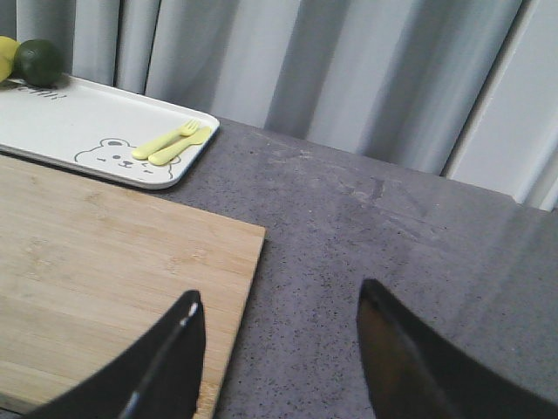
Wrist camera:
Query: Find the difference in distance from the camera, point <479, 250> versus point <287, 376>. [centimeters] Answer in a sentence.
Result: My estimate is 23.6 cm.
Query: Find the difference in distance from the camera, point <187, 30> versus point <514, 341>. [centimeters] Answer in a sentence.
Result: My estimate is 31.2 cm.
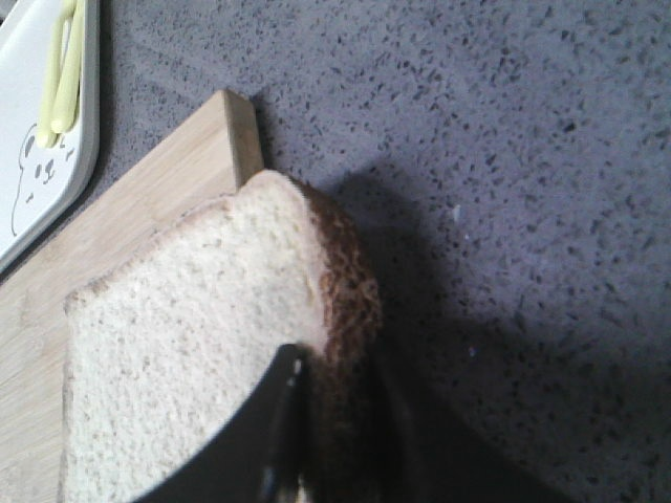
Query: Find the difference in distance from the camera, point <31, 178> versus point <222, 327>. [centimeters] Answer in a sentence.
Result: My estimate is 23.3 cm.
